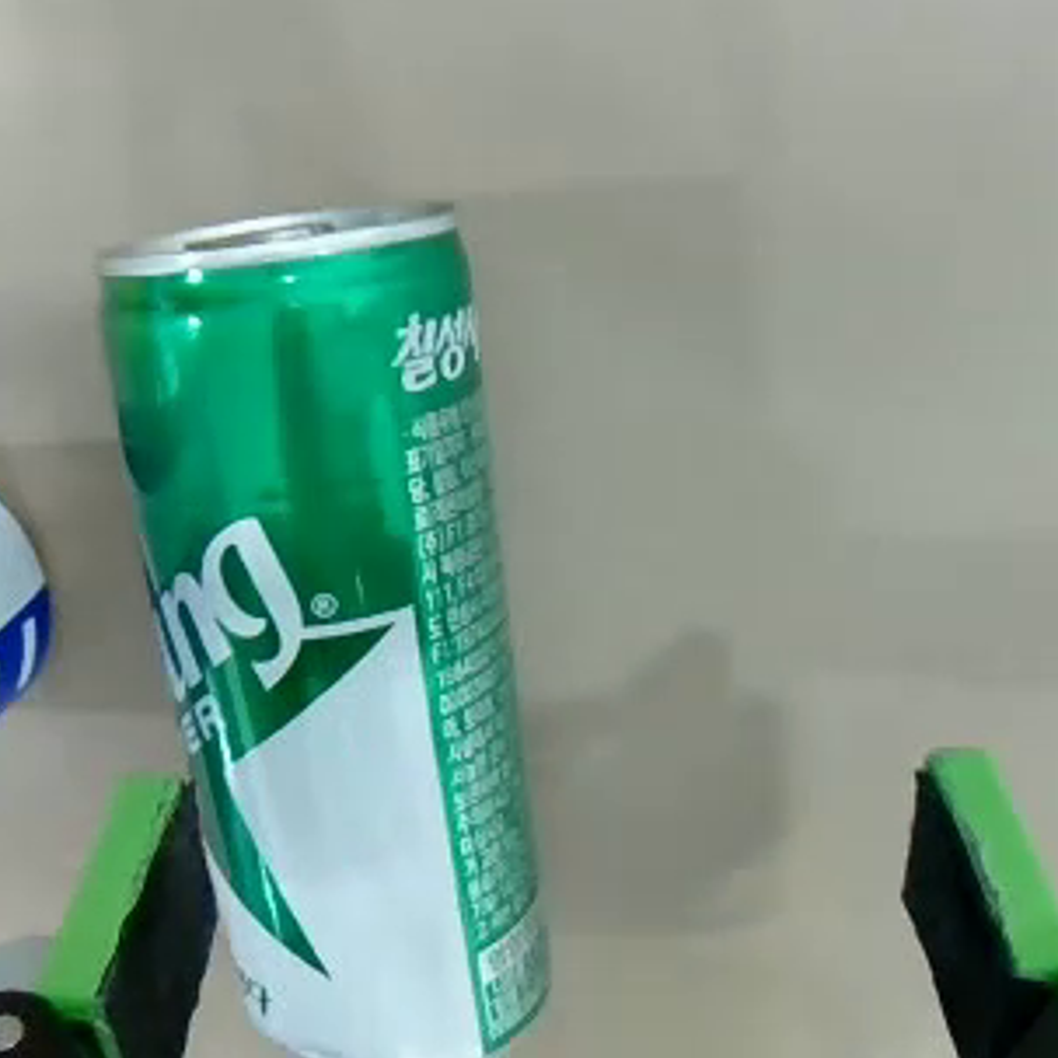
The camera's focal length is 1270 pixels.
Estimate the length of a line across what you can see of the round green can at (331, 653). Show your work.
Real size: about 4.8 cm
Endpoints: (170, 677), (509, 628)
Apparent size = sqrt((509 - 170)^2 + (677 - 628)^2) = 343 px
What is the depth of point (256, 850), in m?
0.170
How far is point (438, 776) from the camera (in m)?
0.169
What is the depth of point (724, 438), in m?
0.199
